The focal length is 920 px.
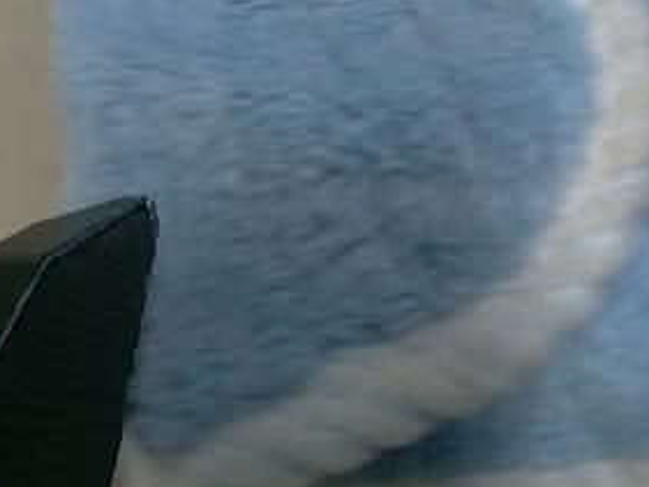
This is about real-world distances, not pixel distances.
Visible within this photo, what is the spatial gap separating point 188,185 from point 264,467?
0.103 ft

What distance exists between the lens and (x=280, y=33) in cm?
10.5

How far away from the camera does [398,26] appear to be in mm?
104

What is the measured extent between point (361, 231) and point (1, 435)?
1.68 inches

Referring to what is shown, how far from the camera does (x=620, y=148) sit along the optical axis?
0.329 ft

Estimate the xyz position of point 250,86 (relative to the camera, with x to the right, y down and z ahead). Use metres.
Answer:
(-0.008, -0.018, 0.103)

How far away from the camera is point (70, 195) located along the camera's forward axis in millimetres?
111

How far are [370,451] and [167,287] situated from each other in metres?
0.028

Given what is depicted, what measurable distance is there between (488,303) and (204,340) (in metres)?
0.030

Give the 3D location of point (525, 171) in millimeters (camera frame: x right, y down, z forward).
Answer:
(22, -8, 100)

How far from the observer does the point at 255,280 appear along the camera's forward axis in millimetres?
98

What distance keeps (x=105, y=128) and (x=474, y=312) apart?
4.9cm

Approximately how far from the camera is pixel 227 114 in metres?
0.103

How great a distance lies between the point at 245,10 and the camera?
10.7 cm

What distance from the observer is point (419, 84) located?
10.2cm

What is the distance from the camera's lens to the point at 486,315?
3.82 inches

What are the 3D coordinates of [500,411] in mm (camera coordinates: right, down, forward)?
(19, 18, 98)

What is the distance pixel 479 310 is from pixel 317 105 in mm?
29
